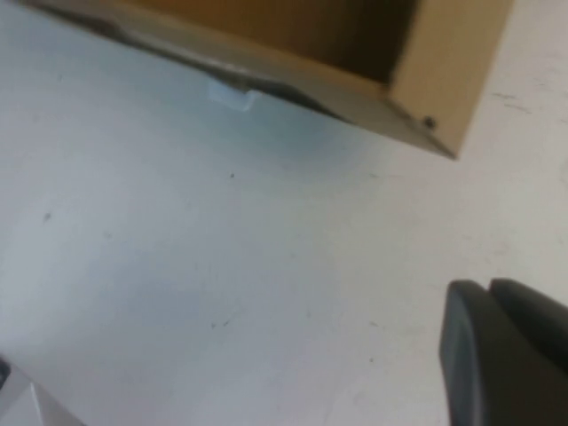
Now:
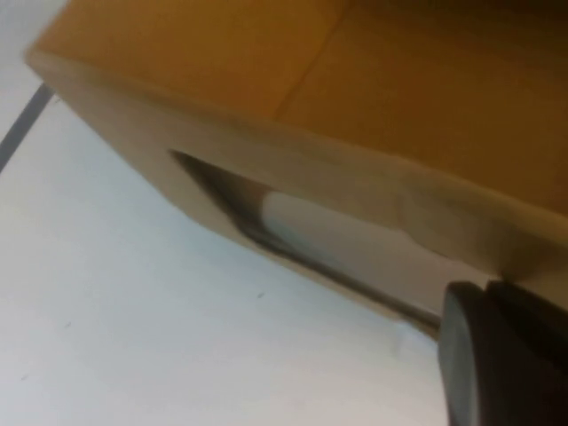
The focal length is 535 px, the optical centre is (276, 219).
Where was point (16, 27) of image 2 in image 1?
out of view
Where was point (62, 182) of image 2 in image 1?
out of view
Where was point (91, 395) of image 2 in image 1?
[75, 118]
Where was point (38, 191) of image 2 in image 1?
out of view
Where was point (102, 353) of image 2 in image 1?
[78, 88]
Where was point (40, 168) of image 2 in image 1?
out of view
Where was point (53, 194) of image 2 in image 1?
out of view
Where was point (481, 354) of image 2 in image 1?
on the gripper
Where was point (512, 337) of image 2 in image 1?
on the gripper
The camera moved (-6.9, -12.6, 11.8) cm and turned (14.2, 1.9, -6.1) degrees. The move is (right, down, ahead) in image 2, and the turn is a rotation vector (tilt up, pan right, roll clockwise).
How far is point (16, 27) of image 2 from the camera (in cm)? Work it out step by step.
In image 1: out of view, so can't triangulate
Estimated depth ≈ 72.6 cm
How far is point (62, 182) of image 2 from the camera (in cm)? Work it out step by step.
In image 1: out of view, so can't triangulate
Estimated depth ≈ 55.5 cm
